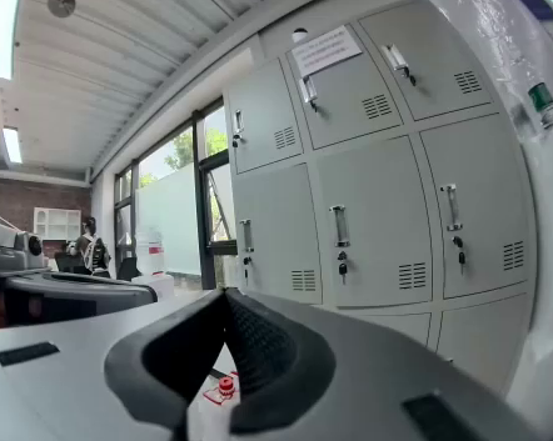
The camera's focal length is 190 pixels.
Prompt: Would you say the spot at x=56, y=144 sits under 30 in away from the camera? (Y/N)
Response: N

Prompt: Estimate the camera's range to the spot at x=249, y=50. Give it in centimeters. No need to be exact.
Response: 114 cm

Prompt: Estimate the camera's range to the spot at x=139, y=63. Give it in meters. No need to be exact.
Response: 1.13 m

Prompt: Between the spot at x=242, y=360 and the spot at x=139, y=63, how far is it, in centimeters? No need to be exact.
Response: 228 cm

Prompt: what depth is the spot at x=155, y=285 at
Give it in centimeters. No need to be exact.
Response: 132 cm

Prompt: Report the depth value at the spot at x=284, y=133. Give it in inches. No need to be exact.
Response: 23 in

